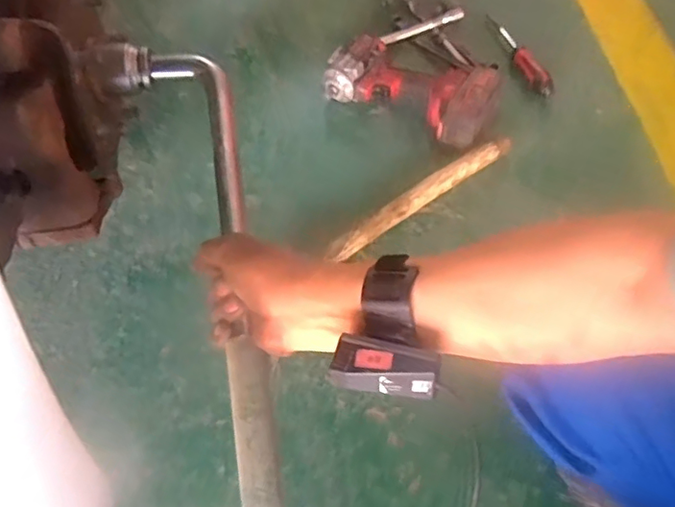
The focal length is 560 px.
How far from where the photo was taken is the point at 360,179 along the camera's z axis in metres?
0.921

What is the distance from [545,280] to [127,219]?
2.309 ft

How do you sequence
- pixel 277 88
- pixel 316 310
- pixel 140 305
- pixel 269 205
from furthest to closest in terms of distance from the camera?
1. pixel 277 88
2. pixel 269 205
3. pixel 140 305
4. pixel 316 310

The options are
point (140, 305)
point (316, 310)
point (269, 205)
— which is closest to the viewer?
point (316, 310)

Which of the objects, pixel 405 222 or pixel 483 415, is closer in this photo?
pixel 483 415

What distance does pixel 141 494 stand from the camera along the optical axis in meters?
0.654

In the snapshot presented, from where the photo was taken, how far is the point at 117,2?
1084mm

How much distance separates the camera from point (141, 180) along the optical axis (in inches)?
35.74

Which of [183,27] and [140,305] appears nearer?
[140,305]

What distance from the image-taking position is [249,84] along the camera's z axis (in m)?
0.995

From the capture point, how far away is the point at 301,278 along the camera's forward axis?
0.415 meters

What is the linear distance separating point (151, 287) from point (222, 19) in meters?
0.566

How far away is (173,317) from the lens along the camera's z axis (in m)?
0.799

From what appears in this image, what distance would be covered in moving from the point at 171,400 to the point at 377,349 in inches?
17.74

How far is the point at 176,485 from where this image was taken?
26.27 inches

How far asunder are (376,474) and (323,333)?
32.9cm

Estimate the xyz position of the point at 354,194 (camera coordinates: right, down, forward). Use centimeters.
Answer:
(2.7, -8.9, 90.8)

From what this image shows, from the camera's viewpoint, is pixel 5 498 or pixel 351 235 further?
pixel 351 235

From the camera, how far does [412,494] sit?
0.643 metres

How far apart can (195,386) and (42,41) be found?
1.505ft

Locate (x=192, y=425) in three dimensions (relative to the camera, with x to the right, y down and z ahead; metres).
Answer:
(-0.188, 0.224, 0.706)

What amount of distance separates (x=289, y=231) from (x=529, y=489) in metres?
0.488

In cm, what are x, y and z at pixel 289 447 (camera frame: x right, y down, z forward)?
(-6.2, 24.9, 69.4)
